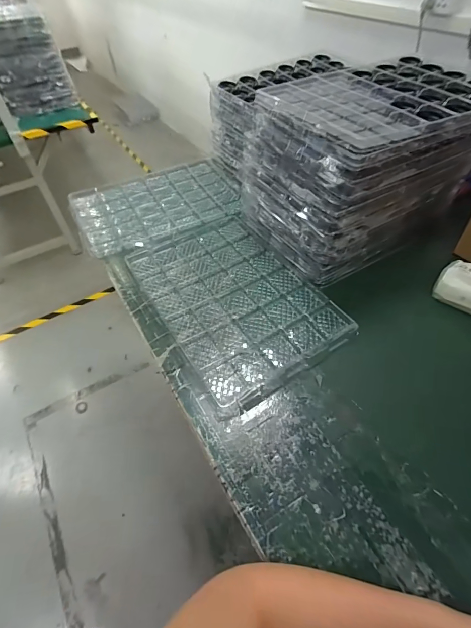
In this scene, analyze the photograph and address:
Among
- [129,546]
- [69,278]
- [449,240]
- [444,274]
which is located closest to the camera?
[444,274]

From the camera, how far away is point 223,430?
0.511m

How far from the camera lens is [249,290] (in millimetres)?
697

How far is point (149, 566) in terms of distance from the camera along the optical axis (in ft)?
3.327

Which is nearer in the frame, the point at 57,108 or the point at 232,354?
the point at 232,354

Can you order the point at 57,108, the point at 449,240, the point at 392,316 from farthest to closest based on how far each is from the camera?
the point at 57,108, the point at 392,316, the point at 449,240

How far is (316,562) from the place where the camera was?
40.2 centimetres

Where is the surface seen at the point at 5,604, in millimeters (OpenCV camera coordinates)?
(-676, 853, 976)

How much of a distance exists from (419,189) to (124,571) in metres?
1.291

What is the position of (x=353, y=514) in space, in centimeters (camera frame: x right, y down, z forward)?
(15.4, 26.2, 43.5)

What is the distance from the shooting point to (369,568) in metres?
0.398

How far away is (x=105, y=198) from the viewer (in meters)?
0.958

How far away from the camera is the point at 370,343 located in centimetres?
100.5

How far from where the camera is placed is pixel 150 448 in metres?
1.200

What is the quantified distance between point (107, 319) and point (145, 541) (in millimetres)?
950

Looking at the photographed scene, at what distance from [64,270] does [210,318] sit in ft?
4.707

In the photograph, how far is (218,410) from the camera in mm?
530

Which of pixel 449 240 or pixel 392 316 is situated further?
pixel 392 316

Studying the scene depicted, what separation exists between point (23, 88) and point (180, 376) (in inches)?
59.76

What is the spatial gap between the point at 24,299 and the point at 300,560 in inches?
71.55

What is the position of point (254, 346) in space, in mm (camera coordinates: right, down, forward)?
(35, 60, 607)

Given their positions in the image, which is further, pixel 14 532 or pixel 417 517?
pixel 14 532

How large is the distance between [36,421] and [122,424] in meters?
0.363
